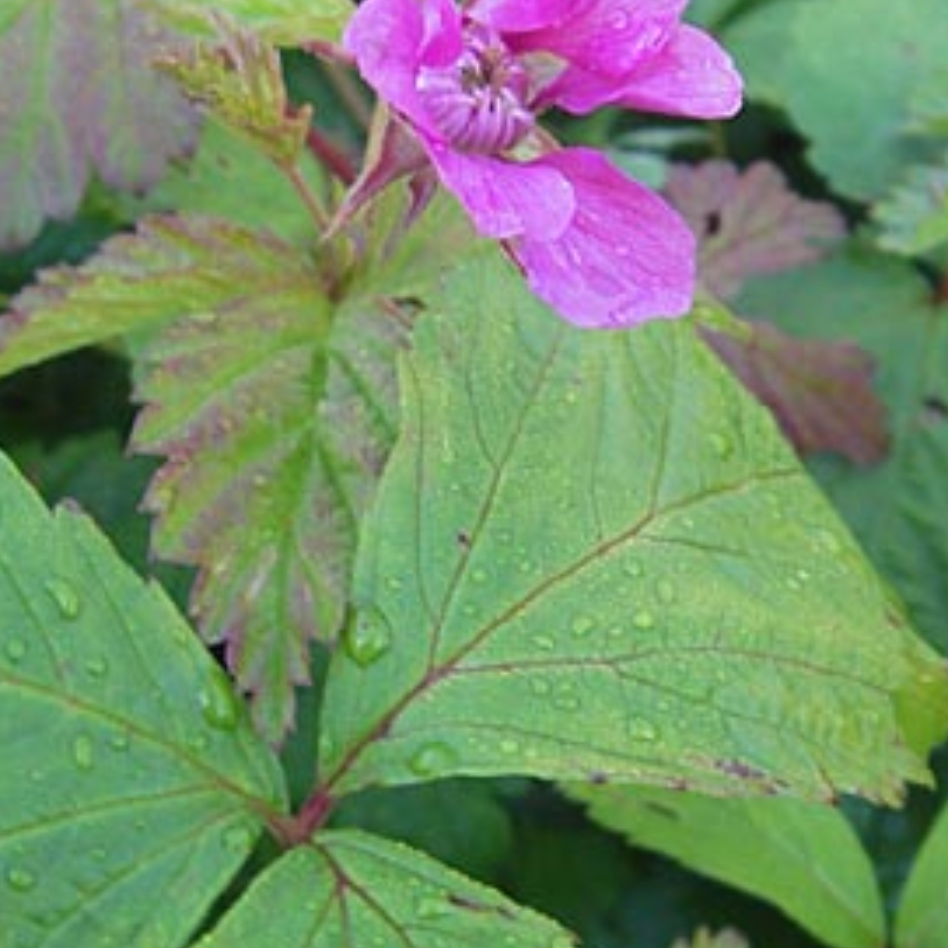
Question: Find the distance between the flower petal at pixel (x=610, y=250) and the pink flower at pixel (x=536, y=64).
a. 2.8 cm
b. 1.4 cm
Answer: b

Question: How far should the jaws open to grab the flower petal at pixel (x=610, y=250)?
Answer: 0.9 cm

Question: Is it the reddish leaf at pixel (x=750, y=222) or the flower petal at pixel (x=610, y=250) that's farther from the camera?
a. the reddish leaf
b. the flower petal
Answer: a

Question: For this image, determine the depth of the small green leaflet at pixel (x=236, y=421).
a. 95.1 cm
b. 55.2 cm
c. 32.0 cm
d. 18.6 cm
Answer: d

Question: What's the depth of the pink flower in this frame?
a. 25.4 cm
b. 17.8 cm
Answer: b

